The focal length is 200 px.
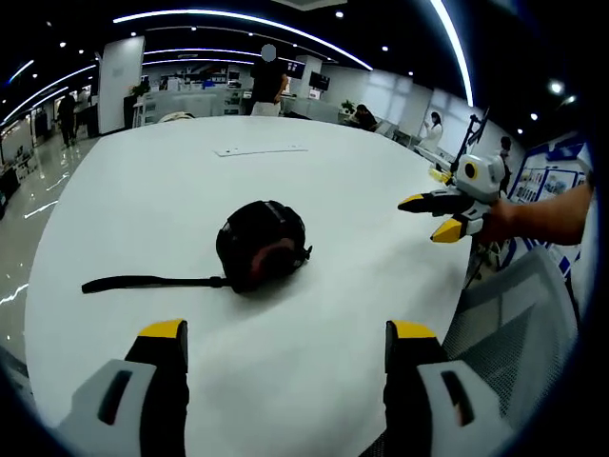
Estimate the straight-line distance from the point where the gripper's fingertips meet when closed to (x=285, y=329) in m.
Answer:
0.07

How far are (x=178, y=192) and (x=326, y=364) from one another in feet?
1.11

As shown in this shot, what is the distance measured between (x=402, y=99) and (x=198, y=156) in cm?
649.0

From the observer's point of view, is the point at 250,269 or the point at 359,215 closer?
the point at 250,269

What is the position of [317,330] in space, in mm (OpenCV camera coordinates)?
(21, 97, 183)

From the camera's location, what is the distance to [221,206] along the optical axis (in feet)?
0.99

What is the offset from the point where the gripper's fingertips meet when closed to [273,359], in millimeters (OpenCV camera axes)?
(-24, 53, 37)

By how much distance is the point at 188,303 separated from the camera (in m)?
0.17

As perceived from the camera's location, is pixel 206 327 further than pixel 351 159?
No

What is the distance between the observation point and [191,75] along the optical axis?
358.2 cm

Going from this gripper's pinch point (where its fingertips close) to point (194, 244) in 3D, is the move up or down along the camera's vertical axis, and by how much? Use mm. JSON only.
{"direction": "up", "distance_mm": 45}

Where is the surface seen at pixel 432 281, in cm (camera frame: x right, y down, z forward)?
(22.5, 8.0, 27.1)

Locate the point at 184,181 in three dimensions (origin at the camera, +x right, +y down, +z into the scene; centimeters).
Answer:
(-21.7, -10.0, 33.5)

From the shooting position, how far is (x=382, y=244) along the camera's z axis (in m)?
0.32

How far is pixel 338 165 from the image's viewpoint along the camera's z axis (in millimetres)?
571

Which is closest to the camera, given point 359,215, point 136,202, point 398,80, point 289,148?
point 136,202

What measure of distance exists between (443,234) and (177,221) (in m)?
0.37

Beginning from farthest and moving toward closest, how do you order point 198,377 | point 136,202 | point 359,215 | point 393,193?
point 393,193, point 359,215, point 136,202, point 198,377

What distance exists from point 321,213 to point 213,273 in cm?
20.7

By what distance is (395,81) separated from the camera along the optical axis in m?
4.32

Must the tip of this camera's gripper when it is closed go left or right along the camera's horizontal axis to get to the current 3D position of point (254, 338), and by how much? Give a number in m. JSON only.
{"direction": "left", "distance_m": 0.042}

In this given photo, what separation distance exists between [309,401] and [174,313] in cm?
14.9

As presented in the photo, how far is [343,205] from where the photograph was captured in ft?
1.27

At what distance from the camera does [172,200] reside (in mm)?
286

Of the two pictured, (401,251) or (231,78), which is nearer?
(401,251)

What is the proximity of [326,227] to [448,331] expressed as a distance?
262 millimetres

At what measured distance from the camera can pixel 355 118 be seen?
3867mm
